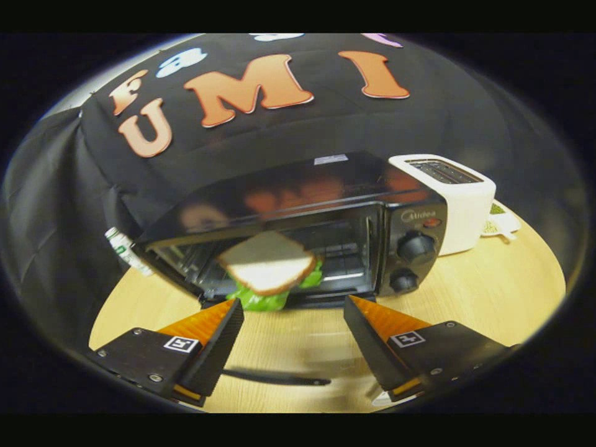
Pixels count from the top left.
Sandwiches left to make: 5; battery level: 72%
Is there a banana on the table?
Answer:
No
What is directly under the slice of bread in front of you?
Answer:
Green lettuce
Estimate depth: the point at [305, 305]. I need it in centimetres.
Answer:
26.4cm
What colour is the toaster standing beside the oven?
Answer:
White
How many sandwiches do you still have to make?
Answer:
There are 5 sandwiches left to make.
